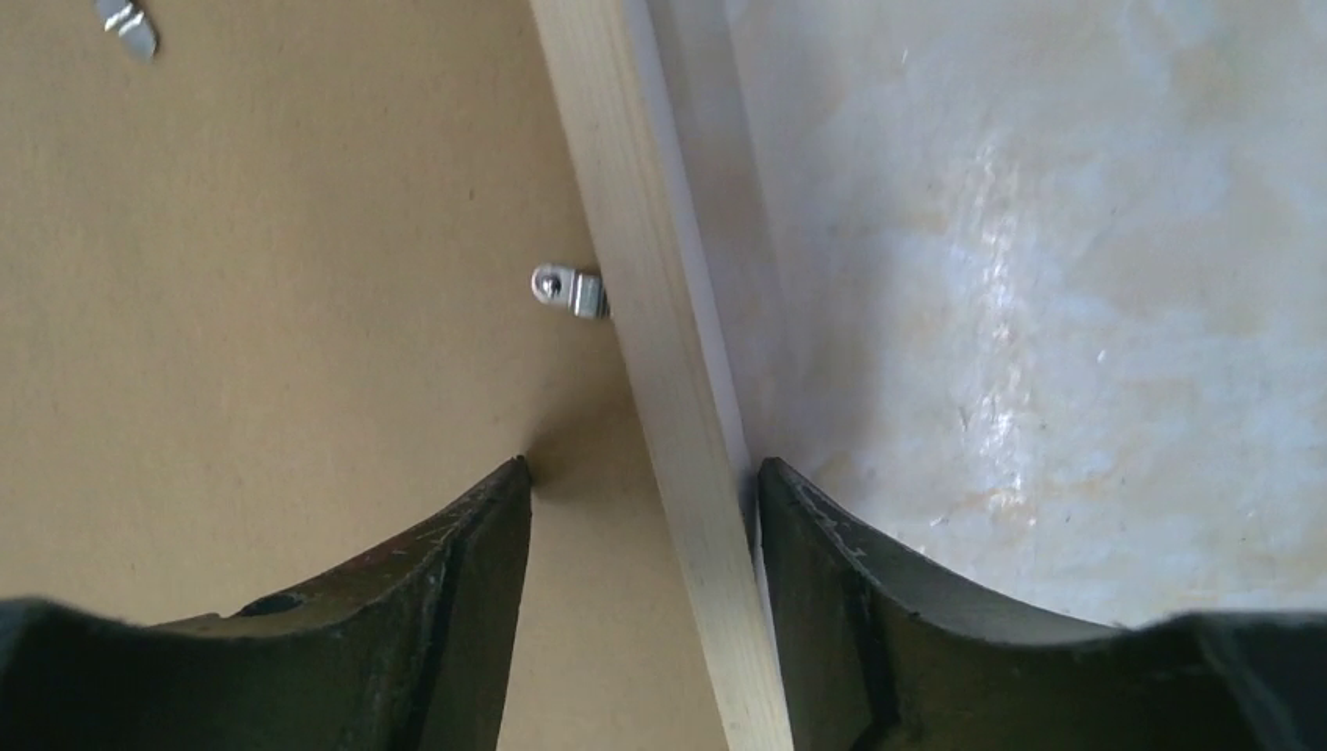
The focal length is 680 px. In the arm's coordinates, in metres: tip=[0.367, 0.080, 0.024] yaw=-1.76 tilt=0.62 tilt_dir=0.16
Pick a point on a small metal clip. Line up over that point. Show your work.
Small metal clip: pixel (564, 288)
Going straight down, the gripper lands at: (653, 461)
Error right in the picture ≈ -0.021 m
Error up in the picture ≈ 0.039 m
Picture right, in the arm's axes = (cos(yaw), sin(yaw)) = (cos(-1.76), sin(-1.76)) = (-0.188, -0.982)
Picture up, in the arm's axes = (-sin(yaw), cos(yaw)) = (0.982, -0.188)
Move = error right × picture right + error up × picture up = -0.021 × (-0.188, -0.982) + 0.039 × (0.982, -0.188) = (0.042, 0.013) m
New position = tip + move = (0.367, 0.080) + (0.042, 0.013) = (0.409, 0.093) m
Length of the move = √(0.042² + 0.013²) = 0.044 m
Lined up before the move (within 0.02 m)? 0.044 ≥ 0.02, so no
